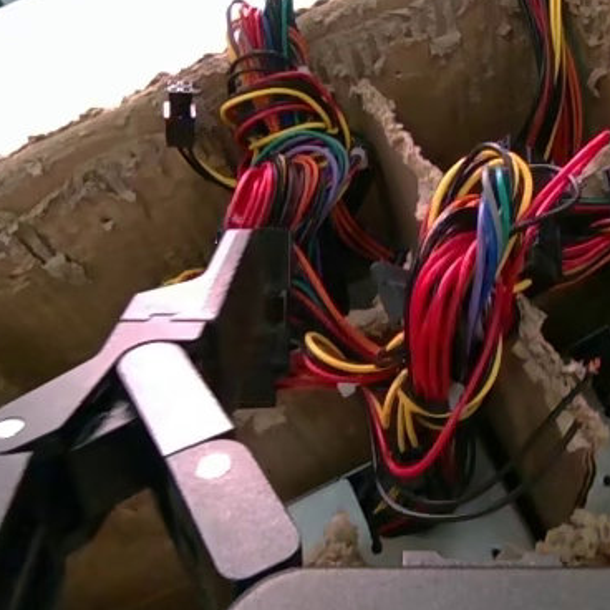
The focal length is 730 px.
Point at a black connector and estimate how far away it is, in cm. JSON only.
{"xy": [181, 91], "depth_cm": 23.2}
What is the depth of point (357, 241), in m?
0.271
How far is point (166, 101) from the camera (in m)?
0.234
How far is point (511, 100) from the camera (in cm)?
31.8
